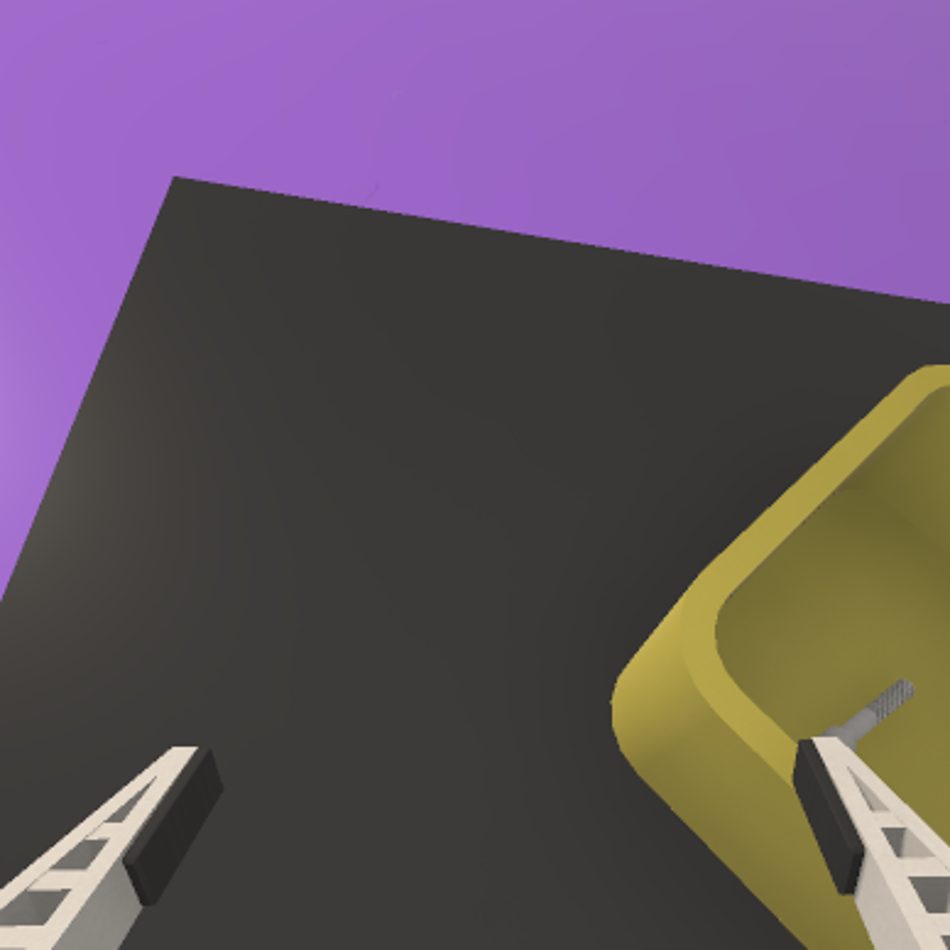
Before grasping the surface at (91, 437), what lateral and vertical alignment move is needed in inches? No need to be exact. Left: 4 inches; up: 1 inch
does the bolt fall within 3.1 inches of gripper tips No
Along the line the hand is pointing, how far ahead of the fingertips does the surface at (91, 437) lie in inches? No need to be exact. 3 inches
